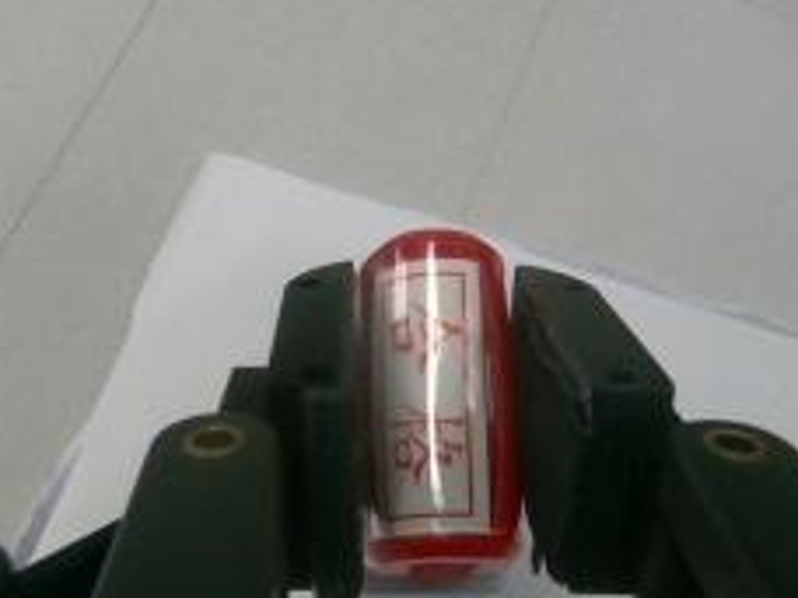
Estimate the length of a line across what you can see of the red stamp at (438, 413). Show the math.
Real span ≈ 4.8 cm
Edge pixels: (431, 231), (445, 573)
Apparent span = √((445 - 431)² + (573 - 231)²) = 342 px
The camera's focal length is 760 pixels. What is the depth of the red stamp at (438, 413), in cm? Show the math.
Distance = focal length × real span / apparent span = 760 × 4.8 / 342 = 10.7 cm
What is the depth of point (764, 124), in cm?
18.4
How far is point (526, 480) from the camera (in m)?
0.102
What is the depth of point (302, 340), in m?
0.095
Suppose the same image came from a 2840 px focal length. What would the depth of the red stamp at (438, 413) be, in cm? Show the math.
Distance = focal length × real span / apparent span = 2840 × 4.8 / 342 = 39.9 cm
